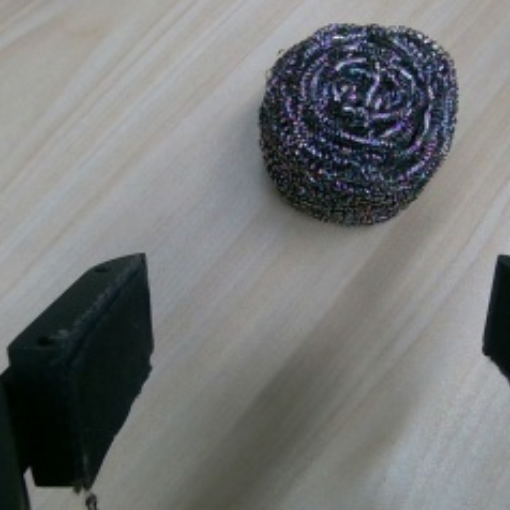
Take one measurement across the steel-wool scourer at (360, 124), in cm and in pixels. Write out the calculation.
Real size ~ 5.4 cm
Opposite edges: (259, 111), (453, 136)
Apparent size = sqrt((453 - 259)**2 + (136 - 111)**2) = 196 px
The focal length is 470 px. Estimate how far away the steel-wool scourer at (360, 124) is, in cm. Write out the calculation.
Distance = focal length * real size / apparent size = 470 * 5.4 / 196 = 12.9 cm
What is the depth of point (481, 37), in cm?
18.0
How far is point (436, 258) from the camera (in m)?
0.154
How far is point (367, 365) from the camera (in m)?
0.144
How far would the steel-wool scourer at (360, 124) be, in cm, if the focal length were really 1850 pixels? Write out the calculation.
Distance = focal length * real size / apparent size = 1850 * 5.4 / 196 = 51.0 cm
